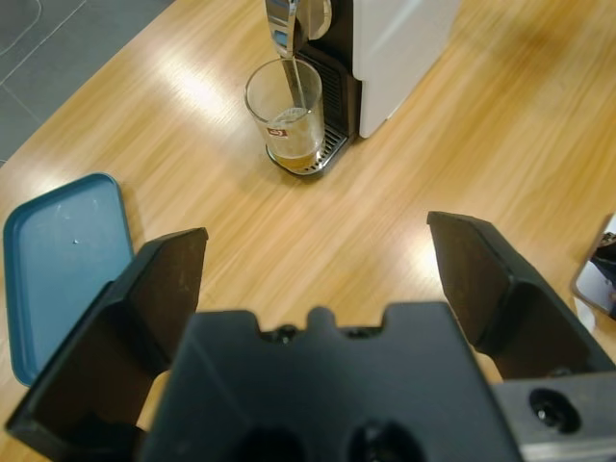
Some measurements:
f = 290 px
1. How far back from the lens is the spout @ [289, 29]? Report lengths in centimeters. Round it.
about 21 cm
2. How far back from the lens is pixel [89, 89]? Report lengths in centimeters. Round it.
about 43 cm
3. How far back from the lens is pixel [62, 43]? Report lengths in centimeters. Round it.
about 158 cm
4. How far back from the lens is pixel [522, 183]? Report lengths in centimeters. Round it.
about 33 cm
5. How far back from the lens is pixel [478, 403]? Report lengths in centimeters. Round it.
about 4 cm
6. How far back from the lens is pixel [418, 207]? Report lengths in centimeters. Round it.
about 33 cm
